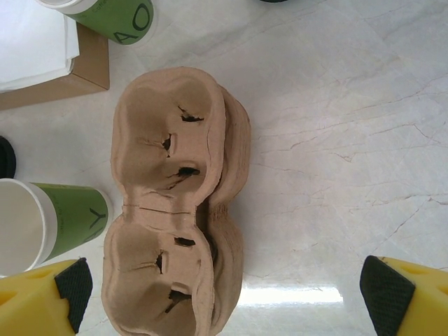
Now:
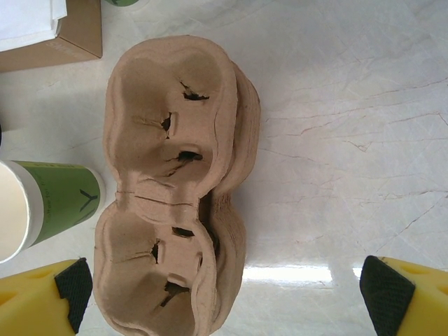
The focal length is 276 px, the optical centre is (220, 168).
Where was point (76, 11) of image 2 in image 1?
[87, 51]
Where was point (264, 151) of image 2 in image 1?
[258, 166]
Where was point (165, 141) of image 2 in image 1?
[166, 159]
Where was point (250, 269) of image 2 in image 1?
[250, 278]
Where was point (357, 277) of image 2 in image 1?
[353, 282]
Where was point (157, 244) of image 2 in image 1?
[161, 255]
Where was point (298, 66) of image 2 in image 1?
[284, 88]
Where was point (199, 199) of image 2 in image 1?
[196, 206]
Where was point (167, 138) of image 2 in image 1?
[168, 156]
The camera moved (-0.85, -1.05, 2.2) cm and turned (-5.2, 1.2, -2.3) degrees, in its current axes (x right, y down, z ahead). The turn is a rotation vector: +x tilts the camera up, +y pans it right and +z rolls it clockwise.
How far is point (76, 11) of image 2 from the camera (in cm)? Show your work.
Same point in image 1: (87, 51)
Lens distortion: small
Corrected for the turn = (87, 51) rotated by (5.2, -1.2, 2.3) degrees = (79, 13)
Shift in x = 79 - 76 = 3 px, too small to triangulate
Depth: about 26.6 cm
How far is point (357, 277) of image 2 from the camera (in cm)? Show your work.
Same point in image 1: (353, 282)
Lens distortion: small
Corrected for the turn = (353, 282) rotated by (5.2, -1.2, 2.3) degrees = (338, 258)
Shift in x = 338 - 357 = -19 px
Pixels from centre = 338 - 220 = 118 px
Depth = (focal length * move right - pixels from centre * move ahead) / shift = (276 * (-0.85) - 118 * 2.2) / (-19) = (-234.6 - 259.6) / (-19) = -494.2 / (-19) = 26.0 cm
